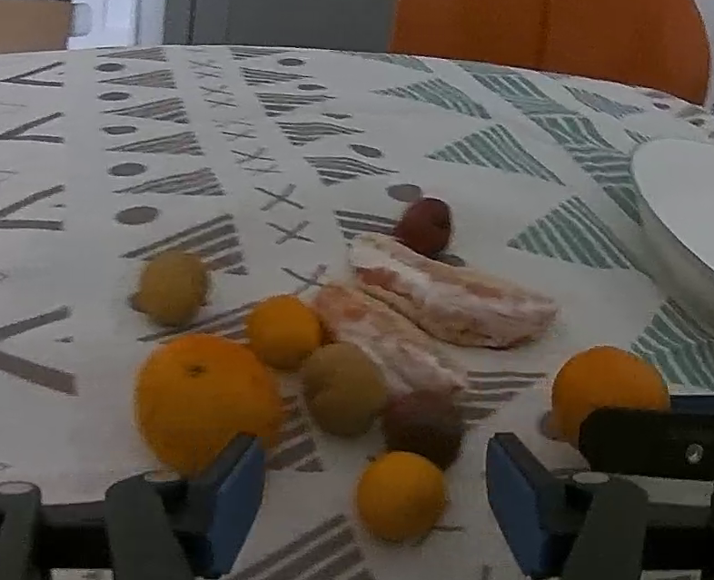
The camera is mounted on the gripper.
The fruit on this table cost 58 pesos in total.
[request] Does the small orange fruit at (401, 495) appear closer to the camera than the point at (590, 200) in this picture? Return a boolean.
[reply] true
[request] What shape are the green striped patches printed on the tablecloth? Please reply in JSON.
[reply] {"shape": "triangle"}
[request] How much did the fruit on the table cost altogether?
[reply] The fruit cost 58 pesos in total.
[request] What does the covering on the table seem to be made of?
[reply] Printed fabric
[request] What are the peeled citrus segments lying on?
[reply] A patterned tablecloth
